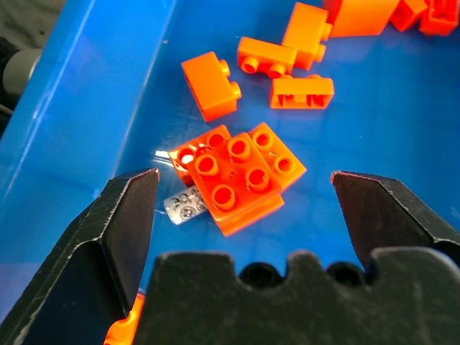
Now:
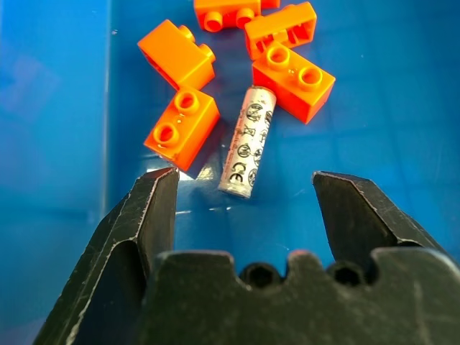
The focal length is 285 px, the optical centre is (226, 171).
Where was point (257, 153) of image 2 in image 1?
moved
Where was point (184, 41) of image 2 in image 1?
[220, 74]
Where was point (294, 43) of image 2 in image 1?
[309, 106]
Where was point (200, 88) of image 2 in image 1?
[220, 117]
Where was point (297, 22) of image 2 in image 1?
[317, 93]
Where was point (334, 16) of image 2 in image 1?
[350, 93]
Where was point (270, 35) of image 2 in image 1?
[291, 95]
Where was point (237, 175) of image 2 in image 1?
moved
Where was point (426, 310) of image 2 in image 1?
on the gripper
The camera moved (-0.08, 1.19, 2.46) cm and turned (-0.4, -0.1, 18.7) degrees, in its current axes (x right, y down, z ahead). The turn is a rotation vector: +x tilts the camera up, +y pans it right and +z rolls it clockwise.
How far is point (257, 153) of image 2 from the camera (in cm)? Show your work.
Match in image 1: it moved, so can't triangulate
Depth ~ 12.8 cm
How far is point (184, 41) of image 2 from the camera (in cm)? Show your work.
Match in image 1: (220, 74)
Lens distortion: small
With the camera's turn undone = (220, 74) rotated by (0.4, 0.1, -18.7) degrees = (189, 79)
Parallax in y = 79 - 41 = 38 px
Pixels from centre = 79 - 171 = -92 px
Depth = (focal length * move down - pixels from centre * move ahead) / parallax = (285 * 1.19 - (-92) * 2.46) / 38 = (339.15 - (-226.32)) / 38 = 565.47 / 38 = 14.9 cm
